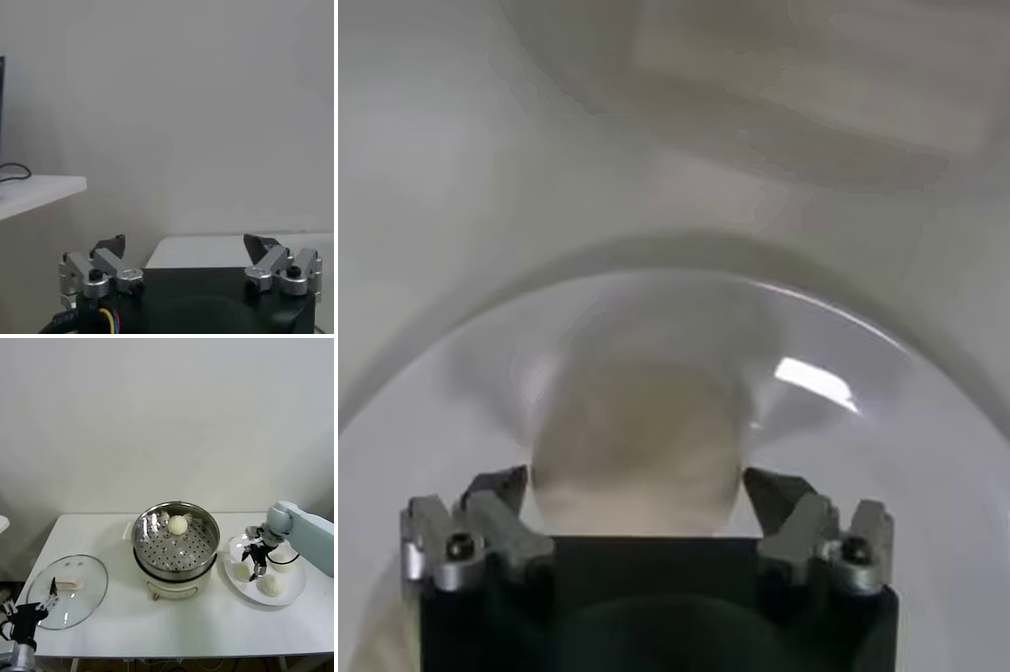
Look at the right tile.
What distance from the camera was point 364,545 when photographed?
22.4 cm

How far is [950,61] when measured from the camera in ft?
0.934

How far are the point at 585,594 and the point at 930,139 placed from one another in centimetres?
24.1

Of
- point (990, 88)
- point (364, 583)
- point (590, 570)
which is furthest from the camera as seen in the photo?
point (990, 88)

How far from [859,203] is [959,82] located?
0.073 m

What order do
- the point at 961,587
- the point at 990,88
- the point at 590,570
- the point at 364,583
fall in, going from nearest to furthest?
the point at 590,570 → the point at 364,583 → the point at 961,587 → the point at 990,88

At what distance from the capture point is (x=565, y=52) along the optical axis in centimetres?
26.8

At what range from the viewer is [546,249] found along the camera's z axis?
0.257 metres

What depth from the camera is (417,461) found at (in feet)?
0.753

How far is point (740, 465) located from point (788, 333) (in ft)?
0.186

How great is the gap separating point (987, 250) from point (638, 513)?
187mm

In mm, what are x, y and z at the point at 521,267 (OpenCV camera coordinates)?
(-66, -29, 255)

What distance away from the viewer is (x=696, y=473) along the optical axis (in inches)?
9.81

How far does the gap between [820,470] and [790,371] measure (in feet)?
0.139

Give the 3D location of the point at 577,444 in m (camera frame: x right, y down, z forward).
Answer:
(-0.039, 0.044, 0.242)

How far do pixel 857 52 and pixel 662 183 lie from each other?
4.21 inches

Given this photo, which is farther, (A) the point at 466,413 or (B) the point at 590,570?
(A) the point at 466,413

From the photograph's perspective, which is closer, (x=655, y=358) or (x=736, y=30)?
(x=655, y=358)

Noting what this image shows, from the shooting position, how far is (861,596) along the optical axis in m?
0.154

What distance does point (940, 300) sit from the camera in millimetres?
272

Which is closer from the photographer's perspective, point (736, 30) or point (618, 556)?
point (618, 556)

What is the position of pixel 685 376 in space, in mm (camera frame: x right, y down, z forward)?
(4, 17, 248)

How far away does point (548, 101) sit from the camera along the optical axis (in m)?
0.265
